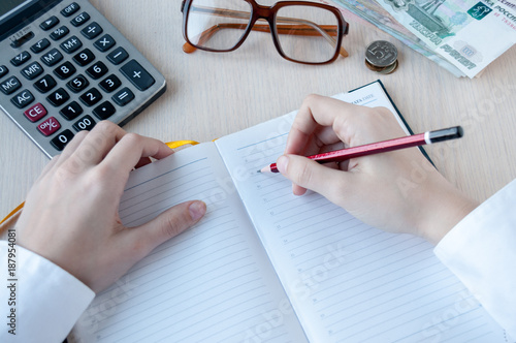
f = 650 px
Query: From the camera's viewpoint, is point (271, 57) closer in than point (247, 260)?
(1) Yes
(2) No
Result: 2
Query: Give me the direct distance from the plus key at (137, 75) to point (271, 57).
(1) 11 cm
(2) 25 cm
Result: 1
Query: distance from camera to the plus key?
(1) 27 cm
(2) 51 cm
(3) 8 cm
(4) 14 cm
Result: 2
